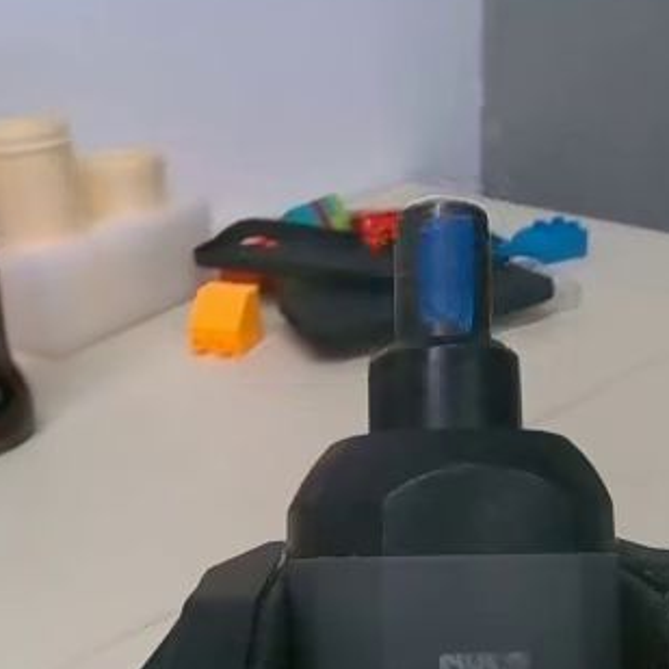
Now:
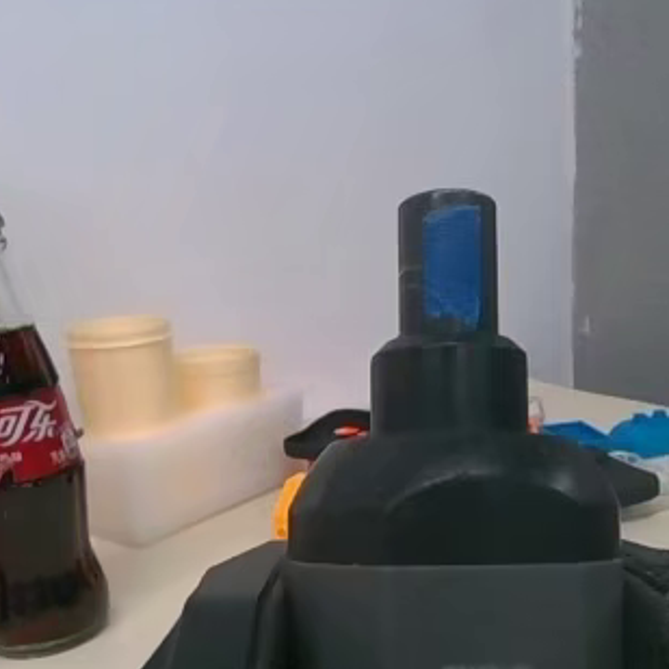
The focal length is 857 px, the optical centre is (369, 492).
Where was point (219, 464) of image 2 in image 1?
[131, 274]
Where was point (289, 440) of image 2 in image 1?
[198, 250]
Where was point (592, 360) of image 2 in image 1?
[499, 161]
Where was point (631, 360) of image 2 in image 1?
[537, 166]
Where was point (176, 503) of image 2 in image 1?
[90, 314]
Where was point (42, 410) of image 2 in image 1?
out of view
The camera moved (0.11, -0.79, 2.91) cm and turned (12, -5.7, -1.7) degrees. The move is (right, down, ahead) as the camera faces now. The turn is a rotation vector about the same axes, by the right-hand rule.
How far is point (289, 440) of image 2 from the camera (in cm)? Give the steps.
In image 1: (198, 250)
Lens distortion: small
Corrected for the turn = (198, 250) rotated by (-12, 5.7, 1.7) degrees = (294, 434)
Parallax in y = 434 − 440 = -6 px, too small to triangulate
Estimated depth ≈ 54.9 cm
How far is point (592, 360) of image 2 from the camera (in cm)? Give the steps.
In image 1: (499, 161)
Lens distortion: small
Corrected for the turn = (499, 161) rotated by (-12, 5.7, 1.7) degrees = (585, 355)
Parallax in x = 585 − 592 = -7 px, too small to triangulate
Estimated depth ≈ 83.8 cm
